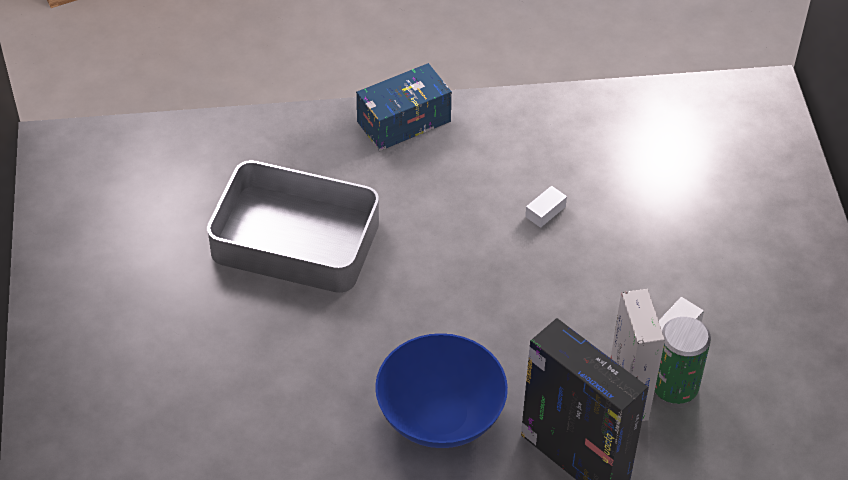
Prompt: distance camera the block at (546, 206)
I need it in m.
Response: 2.54 meters

Prompt: camera to the spot at (391, 128) distance pls
I need it in m.
Response: 2.62 meters

Prompt: How far away from the viewer does the box at (639, 340) sit (m)?
Response: 2.18 meters

Prompt: Does the can at (682, 359) lie farther from the camera than the spot at (161, 17)? (yes/no)
Response: no

Prompt: Compute the depth of the spot at (432, 137) in camera coordinates. I need it in m.
Response: 2.66 meters

Prompt: Please compare the spot at (526, 325) and the spot at (389, 60) and say which is nearer to the camera.
Response: the spot at (526, 325)

